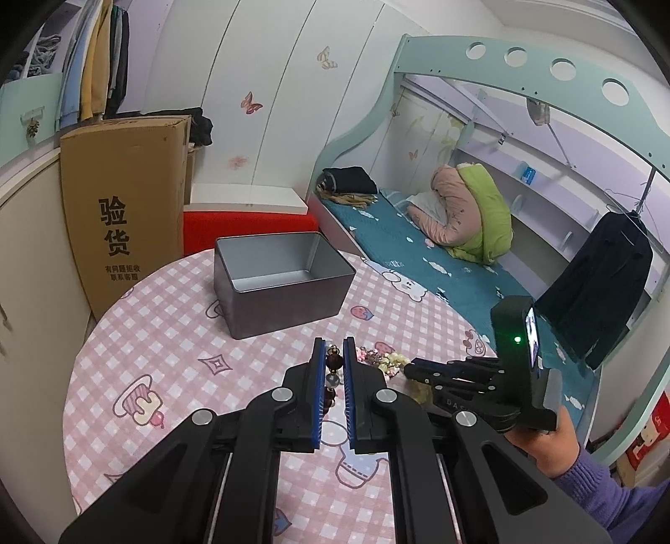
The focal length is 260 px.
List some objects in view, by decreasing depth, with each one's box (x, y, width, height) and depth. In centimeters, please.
folded black clothing: [323, 166, 55, 29]; 148.8 cm
blue small box: [521, 167, 15, 18]; 133.3 cm
folded black clothing: [144, 107, 69, 39]; 92.3 cm
gray metal box: [214, 233, 142, 106]; 33.6 cm

